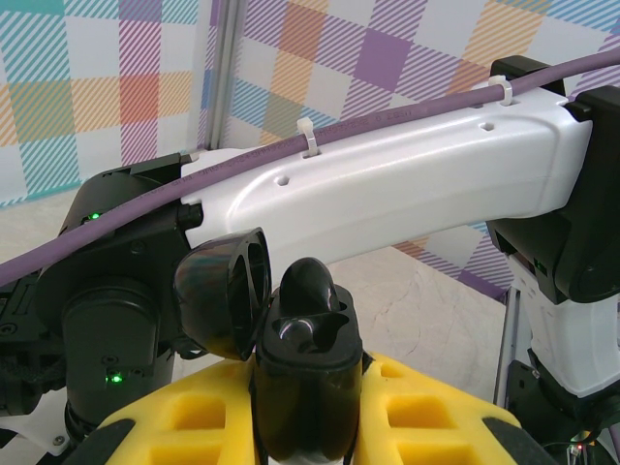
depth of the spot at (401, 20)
I'd say 65.8 cm.
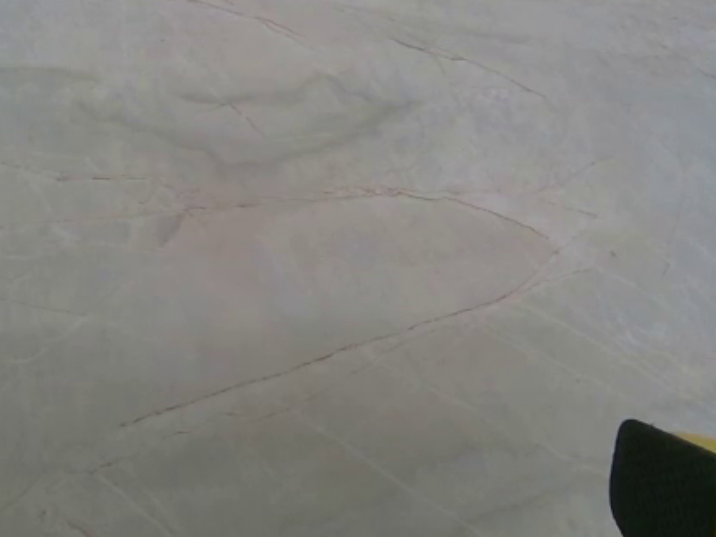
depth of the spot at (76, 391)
I'd say 14.7 cm.
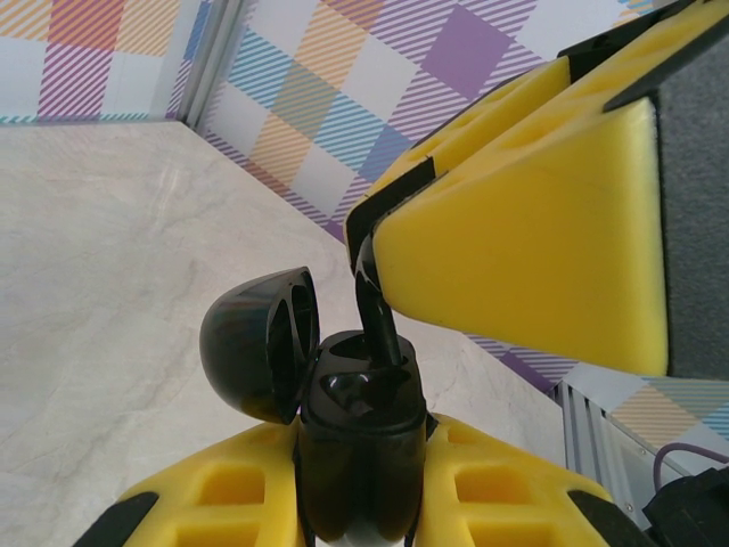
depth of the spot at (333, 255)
I'd say 61.5 cm.
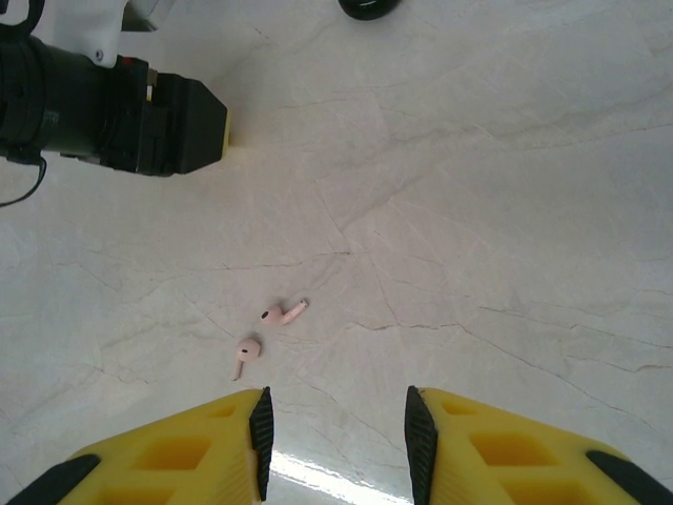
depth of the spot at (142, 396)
I'd say 32.5 cm.
